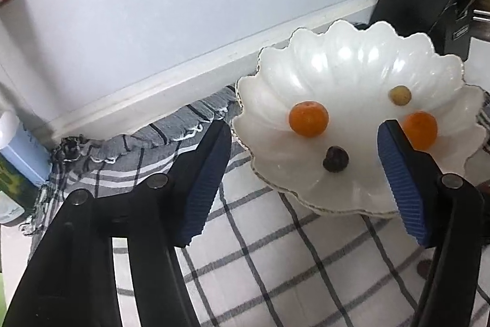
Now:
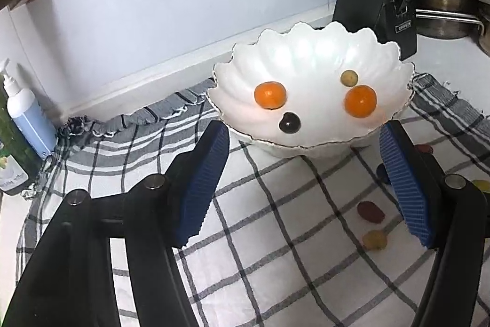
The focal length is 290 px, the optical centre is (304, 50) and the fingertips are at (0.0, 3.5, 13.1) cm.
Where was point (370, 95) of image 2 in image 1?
[429, 122]
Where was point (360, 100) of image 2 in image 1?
[416, 128]
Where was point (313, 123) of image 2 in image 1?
[361, 157]
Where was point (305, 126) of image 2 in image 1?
[353, 163]
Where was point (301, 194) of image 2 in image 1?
[351, 250]
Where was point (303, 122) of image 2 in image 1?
[351, 158]
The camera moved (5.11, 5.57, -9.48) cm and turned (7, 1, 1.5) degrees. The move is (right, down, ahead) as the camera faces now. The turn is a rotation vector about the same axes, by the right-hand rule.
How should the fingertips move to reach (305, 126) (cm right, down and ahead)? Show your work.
Same point in image 1: (353, 163)
Lens distortion: small
Without the rotation = (353, 163) rotated by (-7, -1, -1.5) degrees = (354, 204)
Disparity in y = 204 - 126 = 78 px
Pixels from centre = 204 - 50 = 154 px
Depth = (focal length * move down - pixels from centre * move ahead) / disparity = (290 * 5.57 - 154 * (-9.48)) / 78 = (1615.3 - (-1459.92)) / 78 = 3075.22 / 78 = 39.4 cm
Right of the camera: about 0.2 cm
Down from the camera: about 10.6 cm
From the fingertips = (right, down, depth) - fingertips = (0.2, 10.6, 39.4) - (0.0, 3.5, 13.1) = (0.2, 7.1, 26.3) cm
Would closing now pinch that exact spot? no
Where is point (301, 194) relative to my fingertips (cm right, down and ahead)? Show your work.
Same point in image 1: (351, 250)
Lens distortion: too large to triangulate
Depth: about 30.0 cm
Right of the camera: about -0.4 cm
Down from the camera: about 16.3 cm
From the fingertips = (right, down, depth) - fingertips = (-0.4, 16.3, 30.0) - (0.0, 3.5, 13.1) = (-0.4, 12.8, 16.9) cm
Would closing now pinch that exact spot? no
